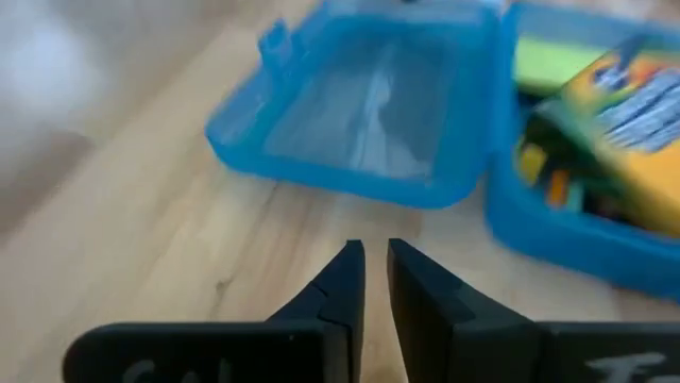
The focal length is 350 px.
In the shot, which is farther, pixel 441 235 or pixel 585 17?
pixel 585 17

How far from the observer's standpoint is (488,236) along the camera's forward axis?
0.585 ft

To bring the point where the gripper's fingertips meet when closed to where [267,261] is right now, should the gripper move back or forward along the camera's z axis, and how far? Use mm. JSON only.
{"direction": "forward", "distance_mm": 51}

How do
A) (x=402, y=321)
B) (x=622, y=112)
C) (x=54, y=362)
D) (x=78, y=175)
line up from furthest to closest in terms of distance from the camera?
1. (x=78, y=175)
2. (x=622, y=112)
3. (x=54, y=362)
4. (x=402, y=321)

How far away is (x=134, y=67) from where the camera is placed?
0.252 metres

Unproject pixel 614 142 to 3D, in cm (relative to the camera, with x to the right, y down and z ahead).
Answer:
(12.5, -2.4, 15.6)

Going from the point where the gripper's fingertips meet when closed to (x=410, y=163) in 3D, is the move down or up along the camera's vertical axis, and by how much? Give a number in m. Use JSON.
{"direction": "up", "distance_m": 0.038}

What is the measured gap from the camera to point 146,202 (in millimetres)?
176

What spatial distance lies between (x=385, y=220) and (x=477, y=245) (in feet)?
0.159

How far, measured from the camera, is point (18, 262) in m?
0.149

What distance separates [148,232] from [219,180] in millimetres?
44

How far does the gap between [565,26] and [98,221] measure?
33.9 cm

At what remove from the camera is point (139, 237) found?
0.533 feet

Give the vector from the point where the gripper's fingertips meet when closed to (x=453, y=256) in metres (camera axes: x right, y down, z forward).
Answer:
(0.044, 0.012, 0.060)

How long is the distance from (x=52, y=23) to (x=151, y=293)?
0.280 meters

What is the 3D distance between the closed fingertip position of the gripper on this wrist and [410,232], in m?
0.072

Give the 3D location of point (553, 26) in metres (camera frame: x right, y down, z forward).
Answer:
(0.164, -0.132, 0.266)

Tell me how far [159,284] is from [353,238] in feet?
0.293

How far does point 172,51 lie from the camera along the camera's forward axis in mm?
271

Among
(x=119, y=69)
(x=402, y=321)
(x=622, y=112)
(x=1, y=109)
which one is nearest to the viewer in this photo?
(x=402, y=321)

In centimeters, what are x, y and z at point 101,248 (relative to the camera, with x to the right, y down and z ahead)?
(-11.1, 2.5, 15.7)

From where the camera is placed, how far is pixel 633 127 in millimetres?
158

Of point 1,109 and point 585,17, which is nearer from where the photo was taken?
point 1,109

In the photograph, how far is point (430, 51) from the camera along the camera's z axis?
0.286m

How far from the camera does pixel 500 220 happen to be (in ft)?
0.539
